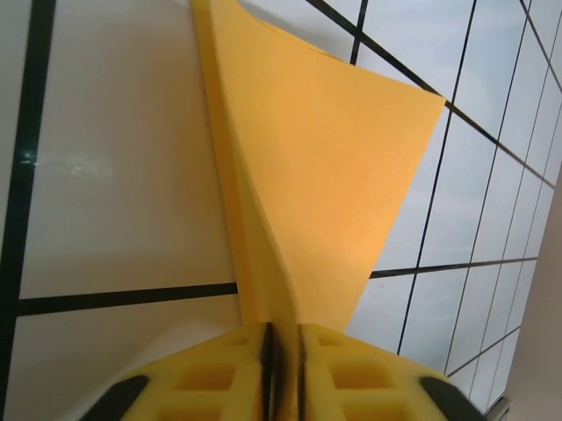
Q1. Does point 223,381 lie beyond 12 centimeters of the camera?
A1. No

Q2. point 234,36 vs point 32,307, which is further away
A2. point 234,36

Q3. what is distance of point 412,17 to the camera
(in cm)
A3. 15.8

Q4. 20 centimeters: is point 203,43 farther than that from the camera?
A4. No

